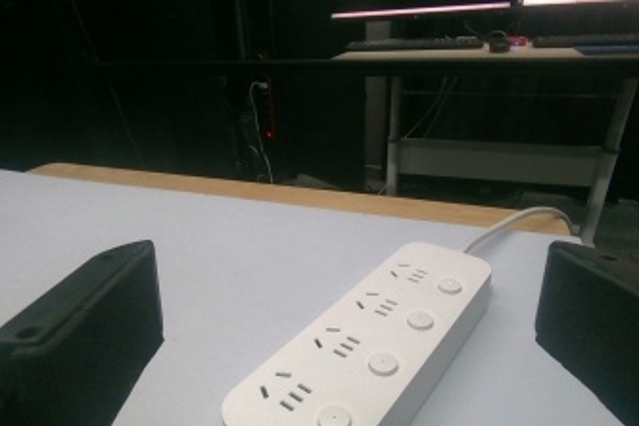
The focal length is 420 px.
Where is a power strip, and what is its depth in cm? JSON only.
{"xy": [365, 354], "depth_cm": 21.9}
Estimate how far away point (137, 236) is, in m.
0.422
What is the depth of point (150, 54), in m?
1.480
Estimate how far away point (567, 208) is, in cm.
189.9
